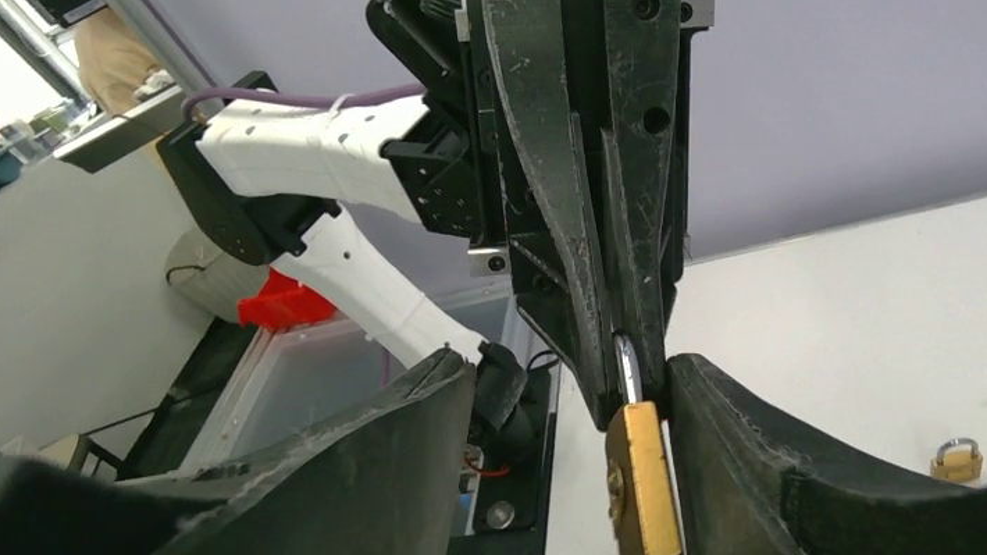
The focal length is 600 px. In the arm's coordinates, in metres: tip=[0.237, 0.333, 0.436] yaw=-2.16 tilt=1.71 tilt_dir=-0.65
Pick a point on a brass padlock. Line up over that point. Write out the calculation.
Brass padlock: at (642, 504)
Where the gripper would land: (569, 364)
Error right in the picture ≈ 0.017 m
Error up in the picture ≈ -0.043 m
Picture right, in the arm's axes = (cos(yaw), sin(yaw)) = (cos(-2.16), sin(-2.16)) = (-0.556, -0.831)
Picture up, in the arm's axes = (-sin(yaw), cos(yaw)) = (0.831, -0.556)
Move = error right · picture right + error up · picture up = 0.017 · (-0.556, -0.831) + (-0.043) · (0.831, -0.556) = (-0.045, 0.010) m
New position = tip + move = (0.237, 0.333) + (-0.045, 0.010) = (0.192, 0.343) m
Distance to move = √((-0.045)² + 0.010²) = 0.046 m
Lined up before moving (within 0.02 m)? 0.046 ≥ 0.02, so no
